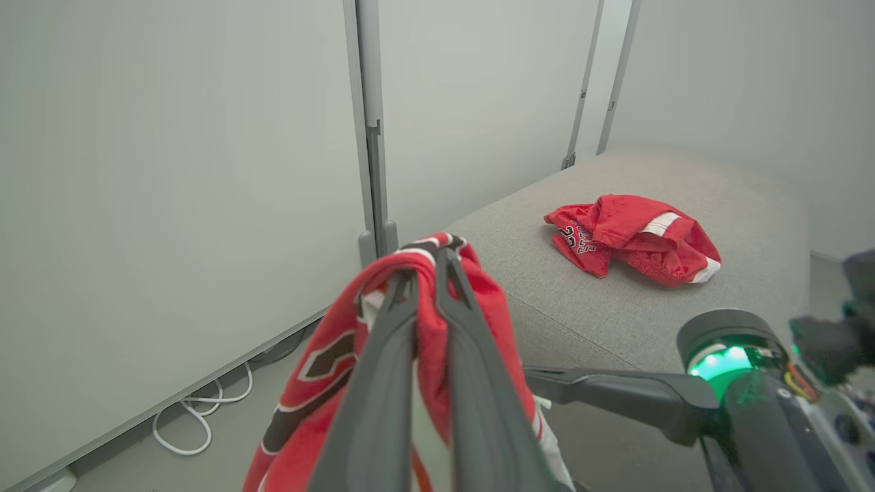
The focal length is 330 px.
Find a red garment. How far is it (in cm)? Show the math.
Pixel: (627, 226)
Endpoints: (558, 229), (716, 249)
Apparent size = √((716 - 558)² + (249 - 229)²) = 159 px
Real size ≈ 22.0 cm
Distance from the camera = focal length × real size / apparent size = 330 × 22.0 / 159 = 45.7 cm
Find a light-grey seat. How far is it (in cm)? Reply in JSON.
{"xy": [593, 322], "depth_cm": 42.1}
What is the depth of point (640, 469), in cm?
37.5
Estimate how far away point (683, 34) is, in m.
1.016
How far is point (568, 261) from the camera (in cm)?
50.6
